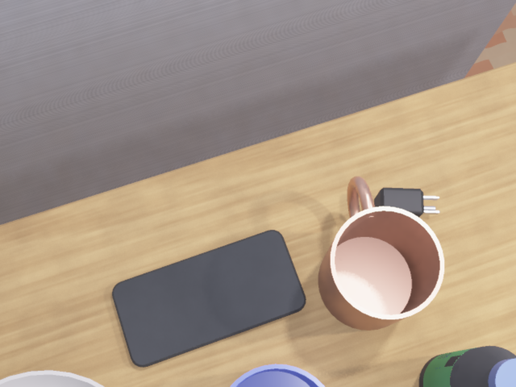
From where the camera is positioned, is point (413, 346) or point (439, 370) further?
point (413, 346)

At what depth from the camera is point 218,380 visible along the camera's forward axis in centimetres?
55.9

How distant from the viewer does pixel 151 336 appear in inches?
22.06

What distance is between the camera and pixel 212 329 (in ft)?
1.846

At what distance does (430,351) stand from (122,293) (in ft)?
0.860

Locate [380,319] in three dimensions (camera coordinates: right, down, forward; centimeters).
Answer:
(8.8, 9.1, 48.7)

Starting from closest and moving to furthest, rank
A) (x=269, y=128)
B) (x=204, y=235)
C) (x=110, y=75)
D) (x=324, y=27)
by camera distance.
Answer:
1. (x=204, y=235)
2. (x=110, y=75)
3. (x=324, y=27)
4. (x=269, y=128)

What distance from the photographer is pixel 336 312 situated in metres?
0.551

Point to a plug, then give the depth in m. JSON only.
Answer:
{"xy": [405, 200], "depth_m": 0.568}

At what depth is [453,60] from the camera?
137.7 centimetres

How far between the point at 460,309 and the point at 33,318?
0.362 m

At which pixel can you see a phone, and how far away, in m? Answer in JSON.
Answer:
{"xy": [207, 297], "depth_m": 0.570}

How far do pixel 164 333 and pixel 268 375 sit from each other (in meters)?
0.093

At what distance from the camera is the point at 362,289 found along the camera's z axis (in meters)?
0.577

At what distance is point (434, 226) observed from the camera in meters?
0.597

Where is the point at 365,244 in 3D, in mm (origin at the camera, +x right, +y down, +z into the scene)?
(93, 44, 588)

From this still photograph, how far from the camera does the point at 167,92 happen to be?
3.551 ft

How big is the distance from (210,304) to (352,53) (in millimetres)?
727

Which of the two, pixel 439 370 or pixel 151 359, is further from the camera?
pixel 151 359
